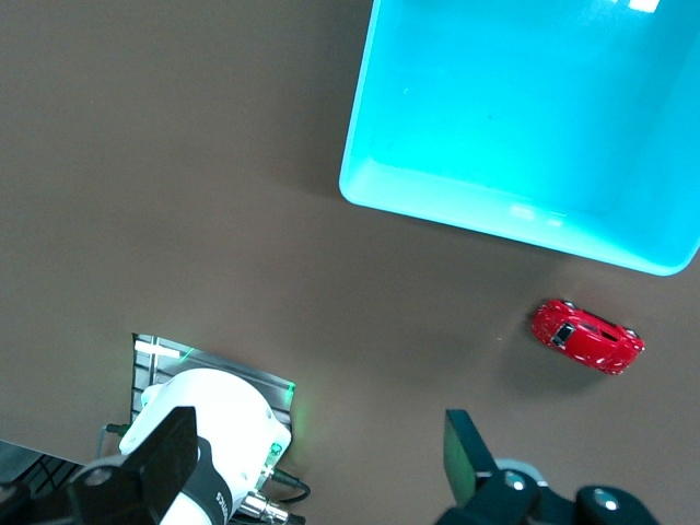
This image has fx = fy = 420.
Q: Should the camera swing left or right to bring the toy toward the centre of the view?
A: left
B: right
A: B
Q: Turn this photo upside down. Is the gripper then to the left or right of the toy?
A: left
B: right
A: B
